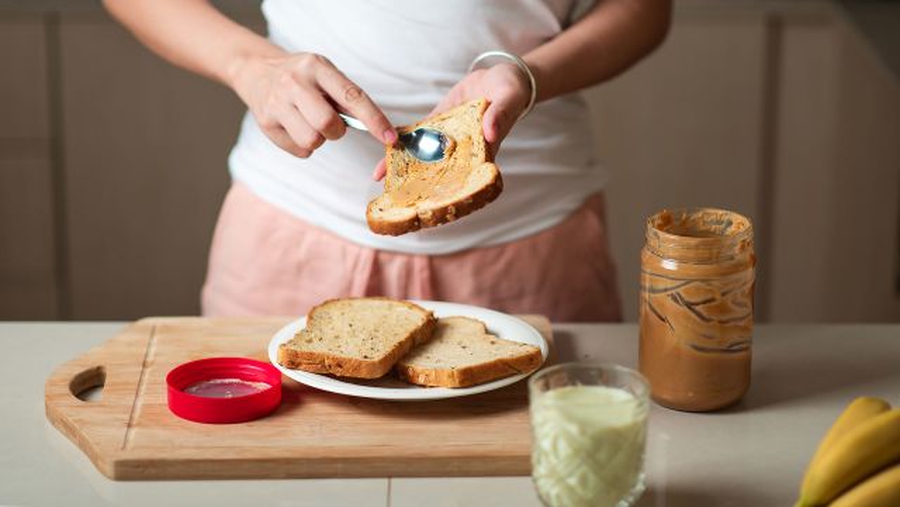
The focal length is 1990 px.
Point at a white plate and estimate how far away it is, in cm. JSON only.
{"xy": [407, 389], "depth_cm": 139.2}
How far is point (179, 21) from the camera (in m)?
1.68
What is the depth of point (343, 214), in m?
1.65
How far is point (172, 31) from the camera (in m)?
1.68
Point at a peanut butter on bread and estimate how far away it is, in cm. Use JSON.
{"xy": [439, 178], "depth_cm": 148.5}
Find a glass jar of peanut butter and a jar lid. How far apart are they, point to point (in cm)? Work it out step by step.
Glass jar of peanut butter: at (696, 307), depth ≈ 136.3 cm
Jar lid: at (224, 390), depth ≈ 141.6 cm
Difference in the image plane ≈ 33.5 cm
Depth difference = 141.6 - 136.3 = 5.3 cm
Straight-line distance = sqrt(difference in the image plane^2 + depth difference^2) = sqrt(33.5^2 + 5.3^2) = 33.9 cm
